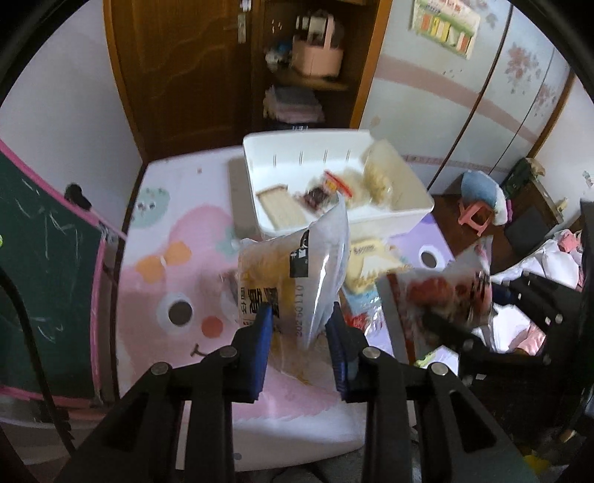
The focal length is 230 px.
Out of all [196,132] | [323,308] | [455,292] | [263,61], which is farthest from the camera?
[196,132]

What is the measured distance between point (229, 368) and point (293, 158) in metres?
0.477

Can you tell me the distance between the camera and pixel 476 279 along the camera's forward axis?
125 mm

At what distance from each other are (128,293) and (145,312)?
0.055 meters

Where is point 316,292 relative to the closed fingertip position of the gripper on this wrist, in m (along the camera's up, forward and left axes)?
(0.017, -0.030, -0.010)

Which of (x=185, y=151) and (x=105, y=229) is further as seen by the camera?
(x=185, y=151)

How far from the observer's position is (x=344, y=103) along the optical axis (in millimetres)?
835

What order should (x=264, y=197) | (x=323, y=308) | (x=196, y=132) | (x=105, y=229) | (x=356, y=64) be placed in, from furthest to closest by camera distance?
(x=196, y=132) → (x=356, y=64) → (x=105, y=229) → (x=264, y=197) → (x=323, y=308)

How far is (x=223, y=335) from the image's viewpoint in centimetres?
30.2

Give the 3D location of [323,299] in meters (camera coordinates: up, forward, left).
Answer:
(-0.021, 0.101, -0.012)

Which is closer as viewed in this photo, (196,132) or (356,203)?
(356,203)

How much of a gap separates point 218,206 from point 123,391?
0.379 meters

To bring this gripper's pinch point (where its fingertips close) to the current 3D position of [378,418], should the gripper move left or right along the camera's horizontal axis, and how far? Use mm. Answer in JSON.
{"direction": "right", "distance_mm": 22}

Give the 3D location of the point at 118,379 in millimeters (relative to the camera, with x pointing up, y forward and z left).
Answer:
(-201, 238, 280)

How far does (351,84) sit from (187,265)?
0.908m

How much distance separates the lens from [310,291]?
0.101 m

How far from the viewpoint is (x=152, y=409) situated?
0.044 meters

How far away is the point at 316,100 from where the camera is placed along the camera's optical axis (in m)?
1.066

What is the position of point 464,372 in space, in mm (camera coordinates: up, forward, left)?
(-72, 95, -102)

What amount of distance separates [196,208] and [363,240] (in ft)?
1.039

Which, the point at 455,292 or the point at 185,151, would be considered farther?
the point at 185,151

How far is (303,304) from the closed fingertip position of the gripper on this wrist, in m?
0.031

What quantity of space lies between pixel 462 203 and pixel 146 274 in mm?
1916

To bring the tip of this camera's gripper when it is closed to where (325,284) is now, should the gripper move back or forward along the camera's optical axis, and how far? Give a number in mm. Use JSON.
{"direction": "back", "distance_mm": 30}

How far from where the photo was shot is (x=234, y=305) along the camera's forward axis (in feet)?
1.069

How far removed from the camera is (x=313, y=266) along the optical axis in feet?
0.338

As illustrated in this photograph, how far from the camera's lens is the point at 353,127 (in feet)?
2.865
